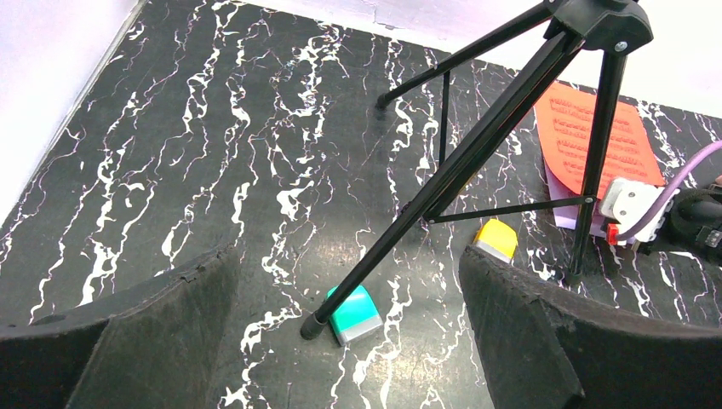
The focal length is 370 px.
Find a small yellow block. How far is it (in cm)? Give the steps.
Location: (495, 239)
Endpoints: (480, 230), (515, 247)
Size in the image = √((515 − 480)² + (247 − 230)²) = 39 px
True size ≈ 4.5 cm
Depth = focal length × true size ÷ size in the image = 370 × 4.5 ÷ 39 = 42.7 cm
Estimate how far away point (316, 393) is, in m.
0.328
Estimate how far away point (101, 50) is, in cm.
47.0
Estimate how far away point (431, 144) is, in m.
0.508
